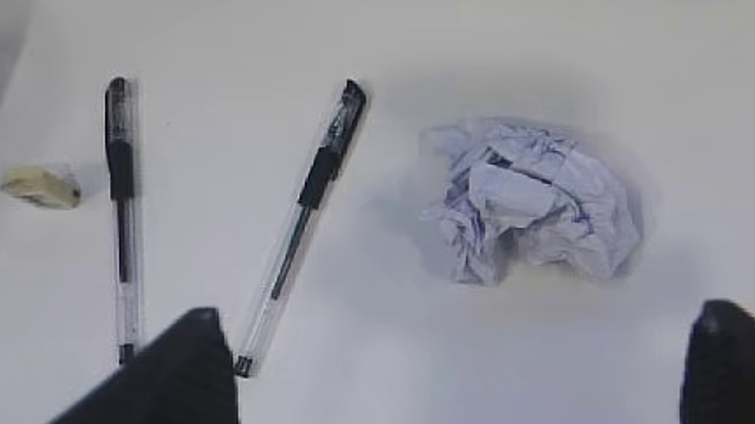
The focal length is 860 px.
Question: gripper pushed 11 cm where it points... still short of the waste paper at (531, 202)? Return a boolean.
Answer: true

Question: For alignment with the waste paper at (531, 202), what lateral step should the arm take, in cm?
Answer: 3.7 cm to the right

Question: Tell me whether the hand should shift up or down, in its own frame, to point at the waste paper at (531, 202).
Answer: down

